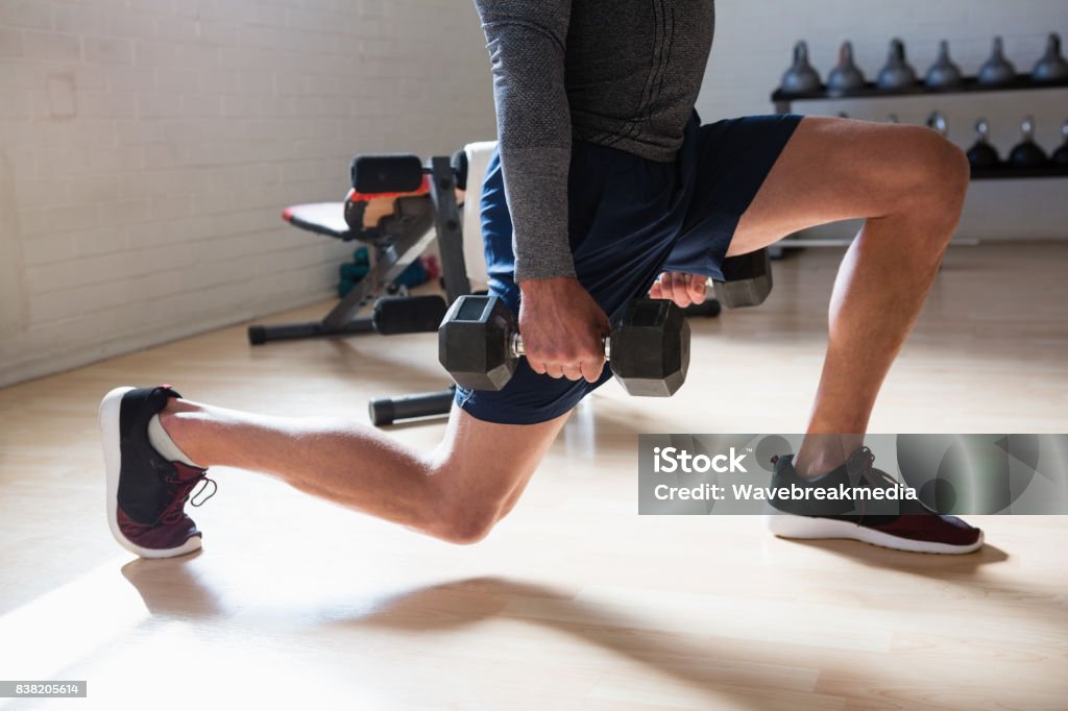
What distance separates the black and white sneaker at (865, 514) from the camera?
2.42 m

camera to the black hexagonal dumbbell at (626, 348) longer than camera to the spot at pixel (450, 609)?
no

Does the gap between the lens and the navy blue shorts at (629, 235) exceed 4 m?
no

